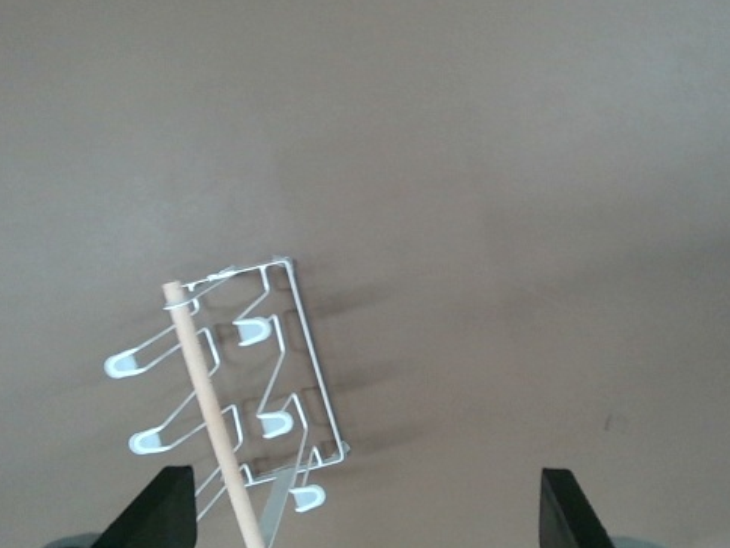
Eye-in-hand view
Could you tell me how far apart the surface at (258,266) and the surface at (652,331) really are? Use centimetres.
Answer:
about 43.8cm
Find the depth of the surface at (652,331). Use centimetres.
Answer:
about 63.1cm
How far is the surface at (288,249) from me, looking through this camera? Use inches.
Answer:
about 24.6in
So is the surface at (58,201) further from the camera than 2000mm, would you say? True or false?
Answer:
false
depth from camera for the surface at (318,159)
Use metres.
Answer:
about 0.613m
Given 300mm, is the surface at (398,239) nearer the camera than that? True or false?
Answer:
false
